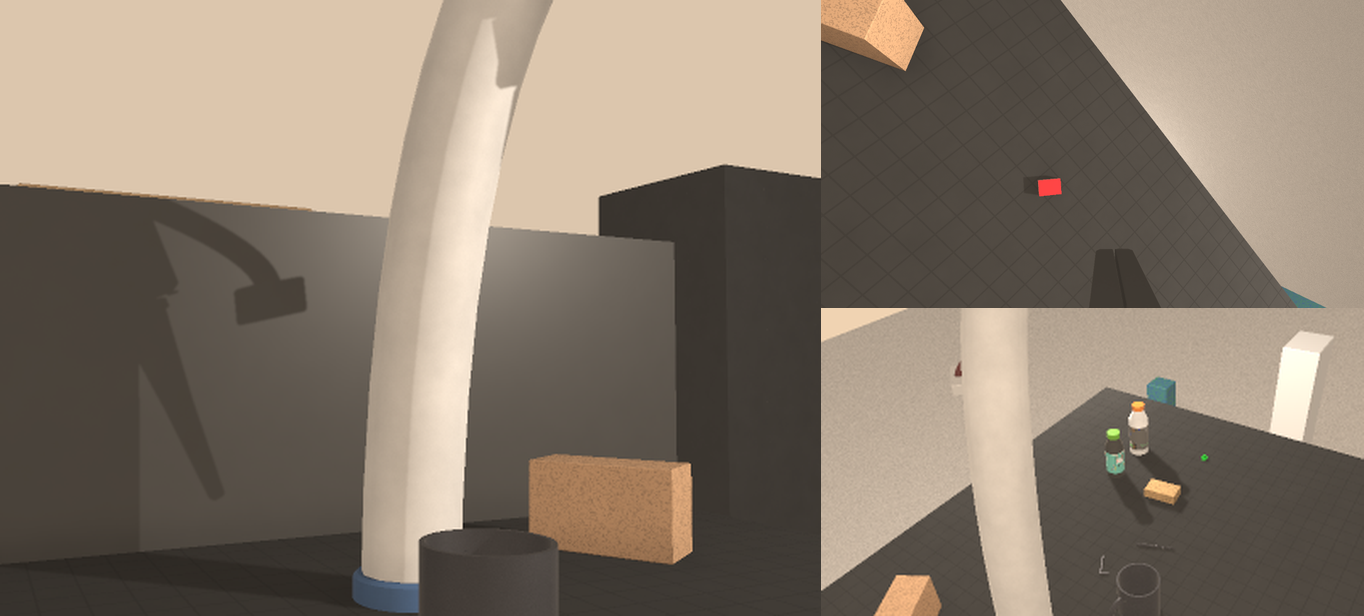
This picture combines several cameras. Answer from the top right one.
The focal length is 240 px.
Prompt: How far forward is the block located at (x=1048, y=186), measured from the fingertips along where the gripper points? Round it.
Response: Along the tool axis, the block located at (x=1048, y=186) sits beyond the tool tip by 25 cm.

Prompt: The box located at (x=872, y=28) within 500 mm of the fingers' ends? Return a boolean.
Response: true

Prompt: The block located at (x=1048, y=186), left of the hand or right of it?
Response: Measured against the claw, the block located at (x=1048, y=186) lies left.

